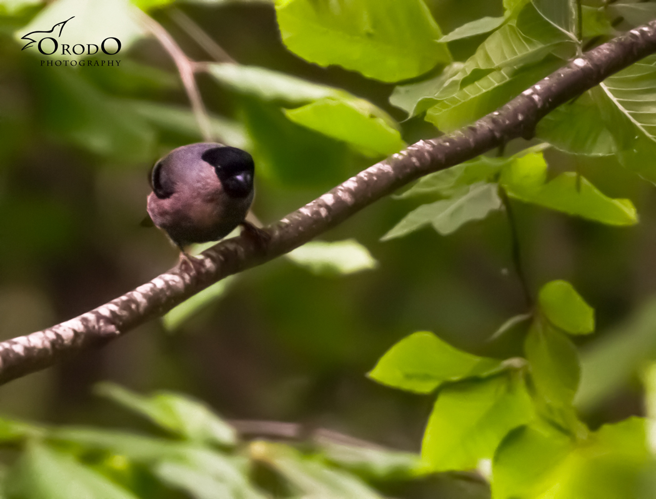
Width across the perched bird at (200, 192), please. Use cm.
~6.8 centimetres
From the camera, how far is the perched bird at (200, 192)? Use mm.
~593 millimetres
